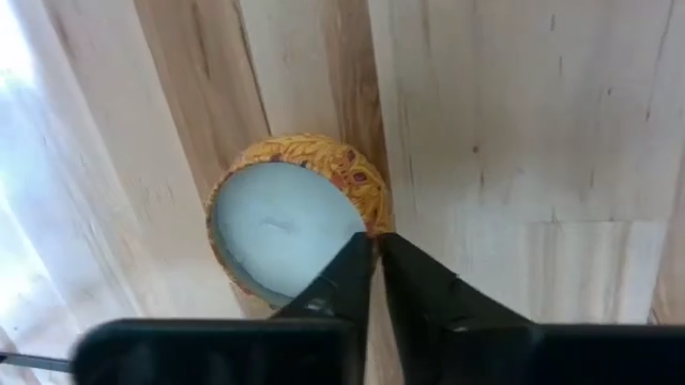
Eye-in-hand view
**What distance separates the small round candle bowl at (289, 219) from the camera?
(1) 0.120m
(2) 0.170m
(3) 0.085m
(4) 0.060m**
(1) 0.120m

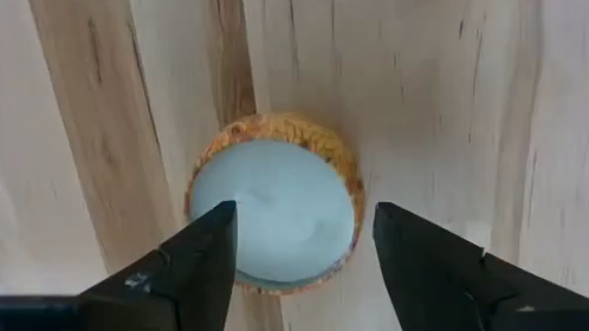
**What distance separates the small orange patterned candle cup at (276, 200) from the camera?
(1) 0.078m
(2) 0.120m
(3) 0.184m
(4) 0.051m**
(2) 0.120m

